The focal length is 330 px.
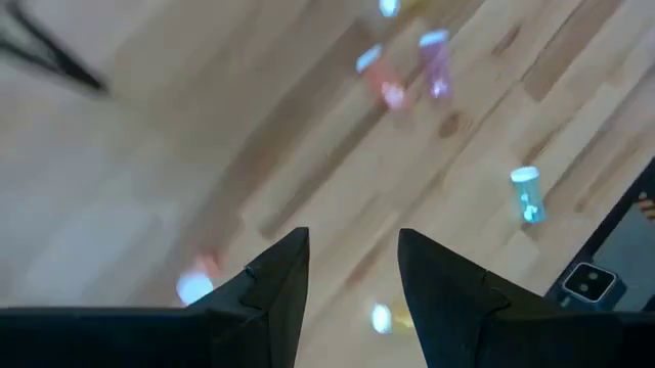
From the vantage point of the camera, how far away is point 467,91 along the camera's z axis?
1.209 ft

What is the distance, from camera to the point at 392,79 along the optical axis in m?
0.35

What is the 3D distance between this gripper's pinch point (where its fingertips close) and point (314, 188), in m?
0.24

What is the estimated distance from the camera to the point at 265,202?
1.097ft

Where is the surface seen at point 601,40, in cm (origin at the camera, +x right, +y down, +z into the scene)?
(33.3, -17.9, 40.1)

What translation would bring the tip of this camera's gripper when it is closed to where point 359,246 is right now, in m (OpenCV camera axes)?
(0.023, 0.046, 0.252)

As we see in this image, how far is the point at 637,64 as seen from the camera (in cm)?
41.7

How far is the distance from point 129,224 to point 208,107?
132 mm

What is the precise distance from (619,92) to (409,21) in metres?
0.30

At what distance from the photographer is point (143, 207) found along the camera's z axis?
310 millimetres

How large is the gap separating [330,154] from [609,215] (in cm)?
38.6

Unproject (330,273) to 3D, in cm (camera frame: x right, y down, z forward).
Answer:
(0.0, 9.3, 35.8)

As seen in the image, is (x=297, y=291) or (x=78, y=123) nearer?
(x=297, y=291)

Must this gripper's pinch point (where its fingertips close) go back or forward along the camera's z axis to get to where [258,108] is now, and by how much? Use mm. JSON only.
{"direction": "forward", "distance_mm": 213}

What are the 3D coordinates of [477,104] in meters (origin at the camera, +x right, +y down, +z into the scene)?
(0.167, -0.093, 0.373)

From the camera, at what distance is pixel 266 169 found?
1.085ft

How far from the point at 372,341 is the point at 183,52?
0.36 meters

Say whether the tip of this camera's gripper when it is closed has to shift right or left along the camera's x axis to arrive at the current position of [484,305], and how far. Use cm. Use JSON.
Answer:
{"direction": "right", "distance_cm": 1.8}

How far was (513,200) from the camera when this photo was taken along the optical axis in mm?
397

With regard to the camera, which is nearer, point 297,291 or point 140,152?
point 297,291

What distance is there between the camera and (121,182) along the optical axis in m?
0.30

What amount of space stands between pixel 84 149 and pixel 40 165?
1.48 inches

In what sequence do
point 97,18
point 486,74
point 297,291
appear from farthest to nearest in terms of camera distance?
point 486,74
point 97,18
point 297,291

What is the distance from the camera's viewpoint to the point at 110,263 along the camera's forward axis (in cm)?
30.9

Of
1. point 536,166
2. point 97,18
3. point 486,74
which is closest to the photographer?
point 97,18

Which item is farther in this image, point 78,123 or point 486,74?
point 486,74

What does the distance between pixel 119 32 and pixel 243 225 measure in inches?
8.08
